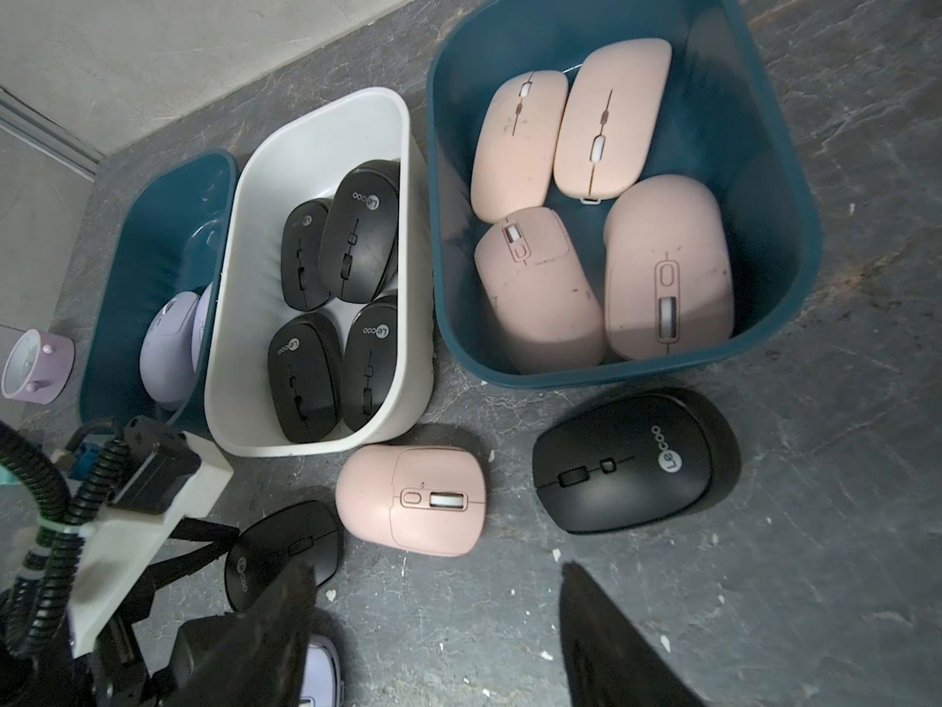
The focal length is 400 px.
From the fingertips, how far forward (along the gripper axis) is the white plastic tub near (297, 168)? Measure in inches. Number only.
12.2

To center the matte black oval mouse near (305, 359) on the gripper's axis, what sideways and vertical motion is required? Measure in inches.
left: 4.0 and down: 1.9

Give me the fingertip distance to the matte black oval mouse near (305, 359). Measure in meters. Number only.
0.228

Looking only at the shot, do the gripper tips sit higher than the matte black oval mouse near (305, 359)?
no

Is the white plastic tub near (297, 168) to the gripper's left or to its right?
left

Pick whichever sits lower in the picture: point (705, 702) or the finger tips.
point (705, 702)

